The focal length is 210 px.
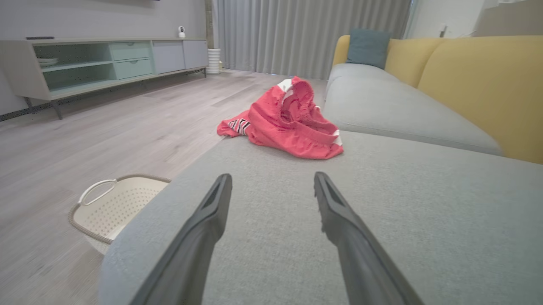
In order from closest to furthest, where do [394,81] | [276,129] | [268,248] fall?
[268,248] → [276,129] → [394,81]

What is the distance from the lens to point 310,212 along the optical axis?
26.5 centimetres

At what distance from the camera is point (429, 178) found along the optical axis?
330 millimetres

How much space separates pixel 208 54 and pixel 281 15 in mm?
1409

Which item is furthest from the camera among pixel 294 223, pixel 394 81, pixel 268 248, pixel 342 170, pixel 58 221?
pixel 394 81

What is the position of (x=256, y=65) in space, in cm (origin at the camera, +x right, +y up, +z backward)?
(-28.1, 180.6, -384.3)

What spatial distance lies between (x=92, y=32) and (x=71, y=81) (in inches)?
21.10

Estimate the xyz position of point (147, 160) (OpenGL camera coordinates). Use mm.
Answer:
(-631, 5, -1048)

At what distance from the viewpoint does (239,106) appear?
6.270ft

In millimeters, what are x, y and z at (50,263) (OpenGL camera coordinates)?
(-639, -295, -557)

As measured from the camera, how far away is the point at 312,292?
0.637ft

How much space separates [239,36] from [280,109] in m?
3.981

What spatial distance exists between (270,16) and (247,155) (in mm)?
3893

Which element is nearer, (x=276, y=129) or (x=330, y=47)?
(x=276, y=129)

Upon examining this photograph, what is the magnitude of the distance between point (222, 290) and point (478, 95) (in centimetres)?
118.6

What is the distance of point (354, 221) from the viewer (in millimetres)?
73

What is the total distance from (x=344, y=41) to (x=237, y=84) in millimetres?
1482

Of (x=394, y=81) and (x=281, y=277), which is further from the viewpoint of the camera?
(x=394, y=81)

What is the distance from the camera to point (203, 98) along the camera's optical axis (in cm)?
206.1

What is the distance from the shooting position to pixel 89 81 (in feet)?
5.570

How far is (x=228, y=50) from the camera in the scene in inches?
151.55

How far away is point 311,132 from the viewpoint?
0.377m
